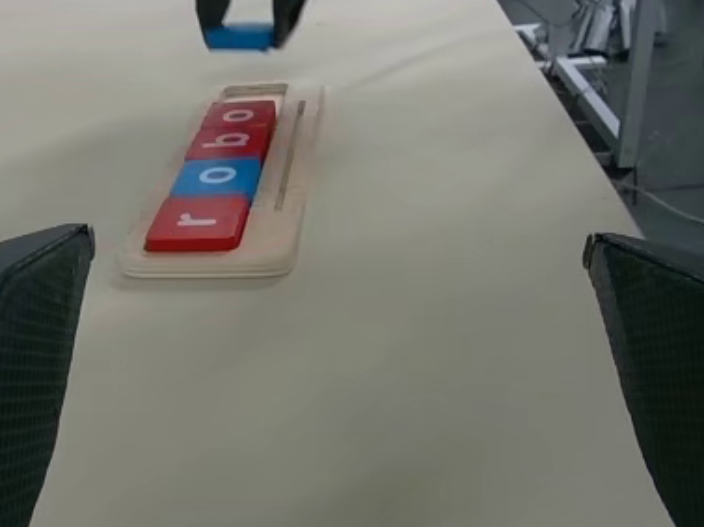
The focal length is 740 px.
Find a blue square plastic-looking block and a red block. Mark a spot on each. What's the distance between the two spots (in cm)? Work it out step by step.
Blue square plastic-looking block: pixel (228, 175), depth ≈ 26.4 cm
Red block: pixel (190, 224), depth ≈ 23.5 cm
Gap across the image ≈ 1.9 cm
Depth gap = 26.4 - 23.5 = 2.9 cm
Distance = sqrt(gap across the image^2 + depth gap^2) = sqrt(1.9^2 + 2.9^2) = 3.5 cm
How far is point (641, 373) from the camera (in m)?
0.087
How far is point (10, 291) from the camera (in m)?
0.072
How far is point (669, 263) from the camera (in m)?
0.082
